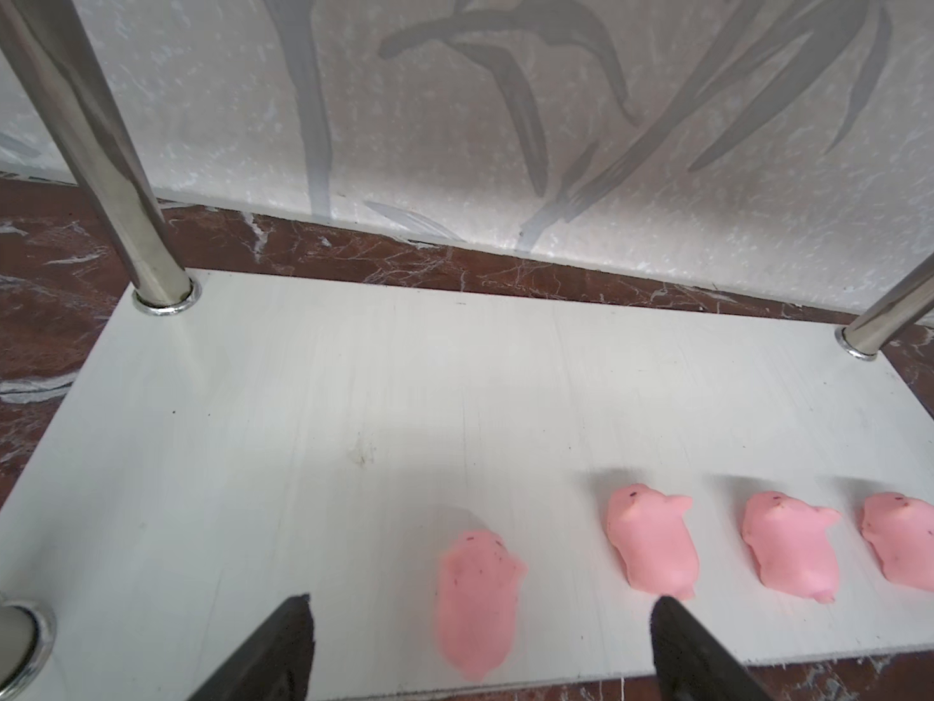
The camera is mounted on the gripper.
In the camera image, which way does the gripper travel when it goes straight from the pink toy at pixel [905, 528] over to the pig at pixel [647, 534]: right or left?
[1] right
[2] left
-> 2
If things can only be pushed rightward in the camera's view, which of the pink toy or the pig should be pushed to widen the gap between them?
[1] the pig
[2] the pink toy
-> 2
